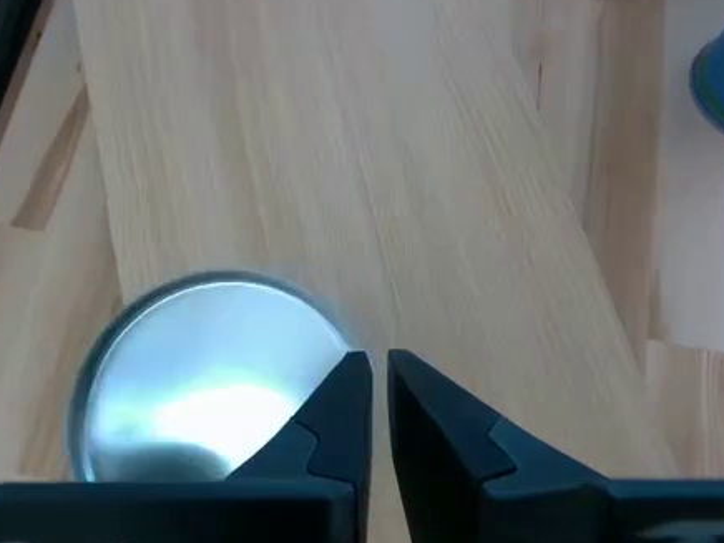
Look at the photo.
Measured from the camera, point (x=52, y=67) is 294 mm away.
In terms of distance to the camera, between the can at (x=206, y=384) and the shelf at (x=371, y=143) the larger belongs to the shelf.
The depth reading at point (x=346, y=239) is 229 mm.
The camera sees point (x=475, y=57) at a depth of 254 mm.
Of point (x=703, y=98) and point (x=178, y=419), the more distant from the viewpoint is point (x=703, y=98).
